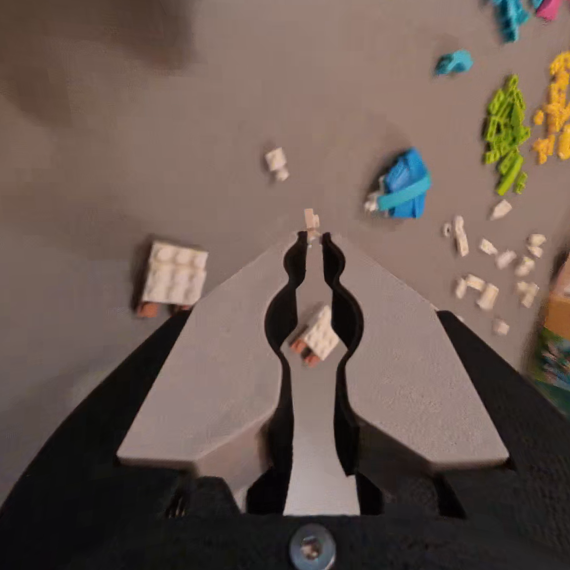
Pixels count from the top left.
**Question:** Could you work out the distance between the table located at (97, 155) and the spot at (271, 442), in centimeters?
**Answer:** Roughly 12.9 cm in a straight line.

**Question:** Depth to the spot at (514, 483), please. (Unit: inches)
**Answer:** Close to 2.3 in.

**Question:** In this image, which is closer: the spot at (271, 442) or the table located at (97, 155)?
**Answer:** the spot at (271, 442)

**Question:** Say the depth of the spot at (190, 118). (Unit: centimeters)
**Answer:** Around 16.6 cm.

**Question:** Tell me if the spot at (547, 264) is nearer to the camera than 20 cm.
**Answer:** No.

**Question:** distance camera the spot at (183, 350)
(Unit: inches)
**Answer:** Depth: 3.5 in.

